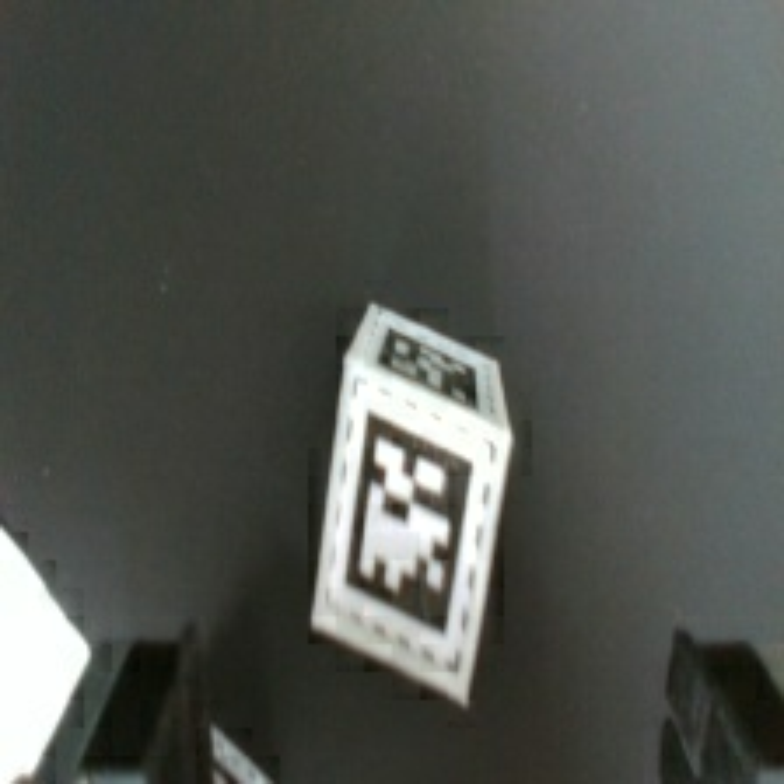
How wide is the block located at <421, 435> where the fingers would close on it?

3.1 cm.

